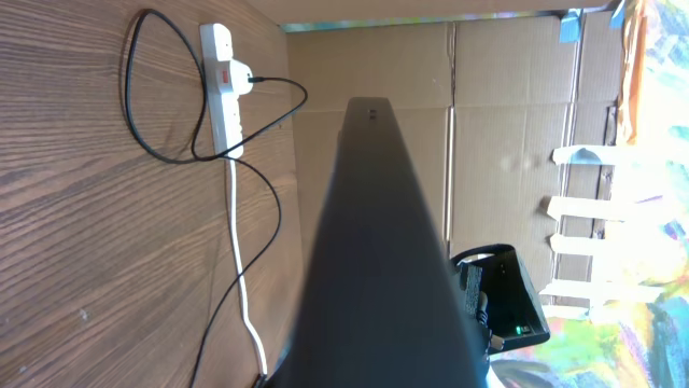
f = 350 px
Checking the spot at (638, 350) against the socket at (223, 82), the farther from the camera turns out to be the spot at (638, 350).
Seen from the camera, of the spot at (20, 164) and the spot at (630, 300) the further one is the spot at (630, 300).
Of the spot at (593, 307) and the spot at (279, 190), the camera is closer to the spot at (279, 190).
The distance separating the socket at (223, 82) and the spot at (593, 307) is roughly one hundred seventeen centimetres.
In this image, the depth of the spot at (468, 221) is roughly one hundred two centimetres.
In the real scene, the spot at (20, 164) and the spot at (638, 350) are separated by one hundred forty-six centimetres, point to point.
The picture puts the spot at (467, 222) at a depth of one hundred two centimetres.
